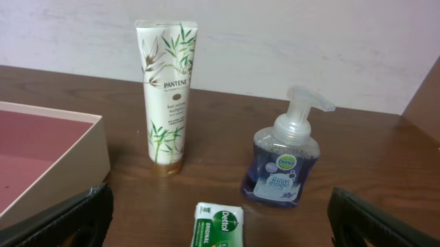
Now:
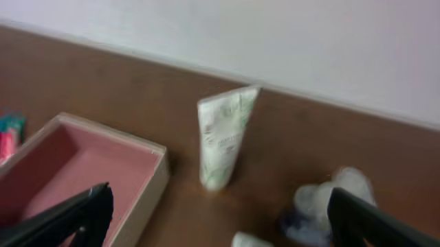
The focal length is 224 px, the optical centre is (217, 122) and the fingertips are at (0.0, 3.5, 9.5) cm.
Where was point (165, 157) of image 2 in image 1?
[102, 125]
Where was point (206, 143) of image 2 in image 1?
[150, 86]
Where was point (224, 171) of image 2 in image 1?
[175, 134]
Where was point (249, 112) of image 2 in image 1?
[191, 51]
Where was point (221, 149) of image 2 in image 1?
[167, 95]
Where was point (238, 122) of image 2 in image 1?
[182, 63]
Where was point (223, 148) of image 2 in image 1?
[170, 95]
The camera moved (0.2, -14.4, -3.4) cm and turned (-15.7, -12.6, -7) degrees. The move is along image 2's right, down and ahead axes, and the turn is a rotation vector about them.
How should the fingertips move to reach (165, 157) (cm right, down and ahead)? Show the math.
In image 1: (102, 125)
Lens distortion: small
Without the rotation = (102, 125) rotated by (15.7, 12.6, 7) degrees = (160, 54)
Disparity in y = 54 − 157 = -103 px
Pixels from centre = 54 − 122 = -68 px
Depth = (focal length × move down − pixels from centre × move ahead) / disparity = (224 × (-14.4) − (-68) × (-3.4)) / (-103) = (-3225.6 − 231.2) / (-103) = -3456.8 / (-103) = 33.6 cm
Right of the camera = (x − centre x) × depth / focal length = (165 − 217) × 33.6 / 224 = -7.8 cm
Down from the camera = (y − centre y) × depth / focal length = (157 − 122) × 33.6 / 224 = 5.2 cm
From the fingertips = (right, down, depth) − fingertips = (-7.8, 5.2, 33.6) − (0.0, 3.5, 9.5) = (-7.8, 1.7, 24.1) cm
Would the fingertips close on that exact spot? no
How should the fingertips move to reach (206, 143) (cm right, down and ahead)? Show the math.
In image 1: (150, 86)
Lens distortion: small
Without the rotation = (150, 86) rotated by (15.7, 12.6, 7) degrees = (207, 16)
Disparity in y = 16 − 143 = -127 px
Pixels from centre = 16 − 122 = -106 px
Depth = (focal length × move down − pixels from centre × move ahead) / disparity = (224 × (-14.4) − (-106) × (-3.4)) / (-127) = (-3225.6 − 360.4) / (-127) = -3586 / (-127) = 28.2 cm
Right of the camera = (x − centre x) × depth / focal length = (206 − 217) × 28.2 / 224 = -1.4 cm
Down from the camera = (y − centre y) × depth / focal length = (143 − 122) × 28.2 / 224 = 2.6 cm
From the fingertips = (right, down, depth) − fingertips = (-1.4, 2.6, 28.2) − (0.0, 3.5, 9.5) = (-1.4, -0.9, 18.7) cm
Would the fingertips close on that exact spot? no
